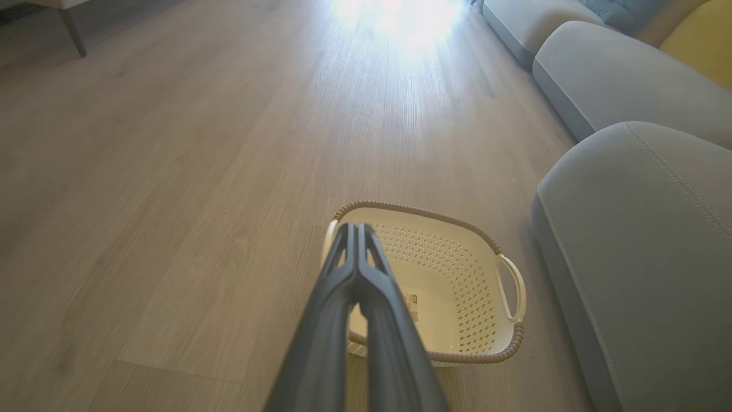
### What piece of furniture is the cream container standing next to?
The grey sofa

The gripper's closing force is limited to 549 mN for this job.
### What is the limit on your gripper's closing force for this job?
The closing force is limited to 549 mN.

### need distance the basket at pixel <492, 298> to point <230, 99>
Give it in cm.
86.1 centimetres

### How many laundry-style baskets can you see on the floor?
There is one basket.

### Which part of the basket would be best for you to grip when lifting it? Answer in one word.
Handle

